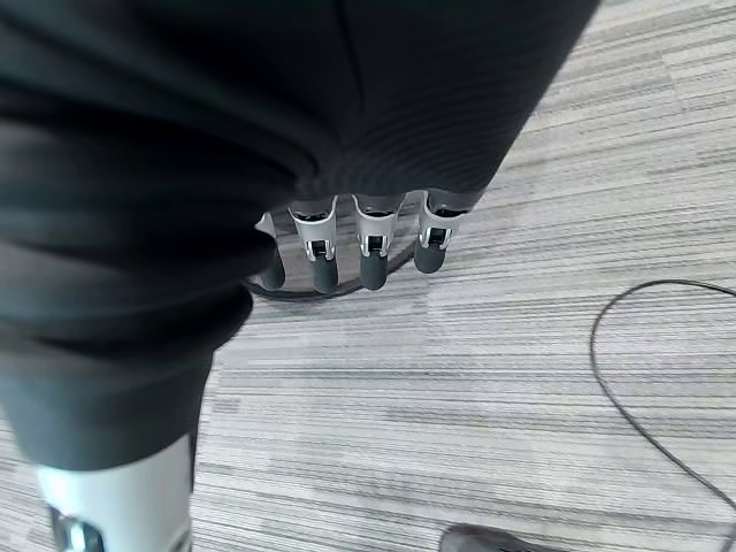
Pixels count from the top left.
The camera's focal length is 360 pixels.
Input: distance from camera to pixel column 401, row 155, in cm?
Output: 8.4 centimeters
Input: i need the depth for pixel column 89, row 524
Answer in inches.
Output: 2.3 inches
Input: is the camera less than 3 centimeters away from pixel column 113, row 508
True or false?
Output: false
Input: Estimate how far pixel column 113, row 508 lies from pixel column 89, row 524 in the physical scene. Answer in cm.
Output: 0.4 centimeters
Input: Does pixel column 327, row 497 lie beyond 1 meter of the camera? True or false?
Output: false
